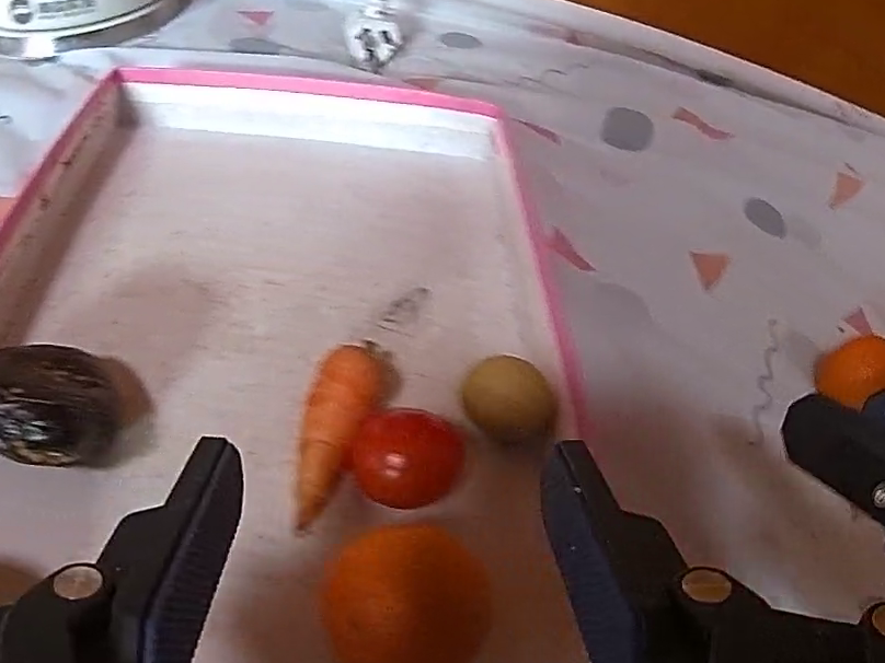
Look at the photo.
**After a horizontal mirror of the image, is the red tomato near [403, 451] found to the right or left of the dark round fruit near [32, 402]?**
left

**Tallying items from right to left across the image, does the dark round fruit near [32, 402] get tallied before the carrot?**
no

